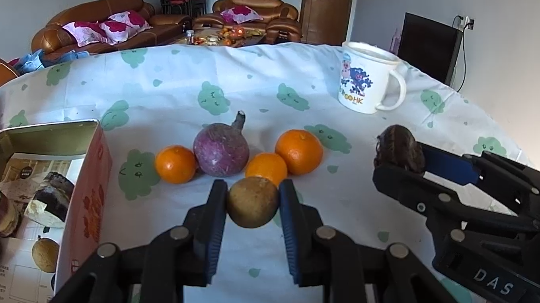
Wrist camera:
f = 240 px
7.9 cm: is the purple root vegetable near (x=221, y=148) wider than that?
No.
Which is closest to the camera between the purple root vegetable near (x=221, y=148) and the small round tan fruit near (x=252, y=198)?
The small round tan fruit is nearer.
